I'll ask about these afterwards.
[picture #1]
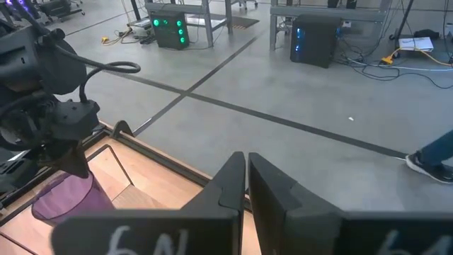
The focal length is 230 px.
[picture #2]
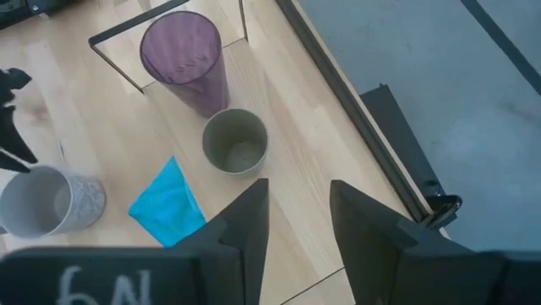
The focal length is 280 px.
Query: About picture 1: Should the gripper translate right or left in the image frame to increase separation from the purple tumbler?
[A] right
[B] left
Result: A
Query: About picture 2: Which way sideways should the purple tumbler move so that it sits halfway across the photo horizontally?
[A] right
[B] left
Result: A
